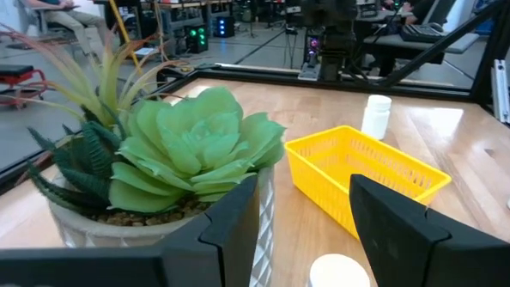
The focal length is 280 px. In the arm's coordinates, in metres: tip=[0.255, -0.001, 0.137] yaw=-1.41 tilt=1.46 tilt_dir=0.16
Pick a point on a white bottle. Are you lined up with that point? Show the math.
White bottle: at (379, 106)
Going straight down, the gripper lands: below the image
Error right in the image ≈ 0.171 m
Error up in the image ≈ 0.365 m
Image right, in the arm's axes = (cos(yaw), sin(yaw)) = (cos(-1.41), sin(-1.41)) = (0.160, -0.987)
Image up, in the arm's axes = (-sin(yaw), cos(yaw)) = (0.987, 0.160)
Move = error right × image right + error up × image up = 0.171 × (0.160, -0.987) + 0.365 × (0.987, 0.160) = (0.388, -0.110) m
Goal = tip + move = (0.255, -0.001) + (0.388, -0.110) = (0.643, -0.111) m
Distance to move = √(0.388² + (-0.110)²) = 0.403 m
Lined up (within 0.02 m)? 0.403 ≥ 0.02, so no
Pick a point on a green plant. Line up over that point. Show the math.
Green plant: at (193, 148)
Going straight down, the gripper lands: below the image
Error right in the image ≈ -0.055 m
Error up in the image ≈ 0.038 m
Image right, in the arm's axes = (cos(yaw), sin(yaw)) = (cos(-1.41), sin(-1.41)) = (0.160, -0.987)
Image up, in the arm's axes = (-sin(yaw), cos(yaw)) = (0.987, 0.160)
Move = error right × image right + error up × image up = -0.055 × (0.160, -0.987) + 0.038 × (0.987, 0.160) = (0.029, 0.060) m
Goal = tip + move = (0.255, -0.001) + (0.029, 0.060) = (0.284, 0.059) m
Distance to move = √(0.029² + 0.060²) = 0.067 m
Already lined up (within 0.02 m)? 0.067 ≥ 0.02, so no
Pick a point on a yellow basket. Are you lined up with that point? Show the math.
Yellow basket: at (336, 153)
Going straight down, the gripper lands: below the image
Error right in the image ≈ 0.080 m
Error up in the image ≈ 0.251 m
Image right, in the arm's axes = (cos(yaw), sin(yaw)) = (cos(-1.41), sin(-1.41)) = (0.160, -0.987)
Image up, in the arm's axes = (-sin(yaw), cos(yaw)) = (0.987, 0.160)
Move = error right × image right + error up × image up = 0.080 × (0.160, -0.987) + 0.251 × (0.987, 0.160) = (0.261, -0.039) m
Goal = tip + move = (0.255, -0.001) + (0.261, -0.039) = (0.516, -0.040) m
Distance to move = √(0.261² + (-0.039)²) = 0.264 m
Lined up (within 0.02 m)? 0.264 ≥ 0.02, so no
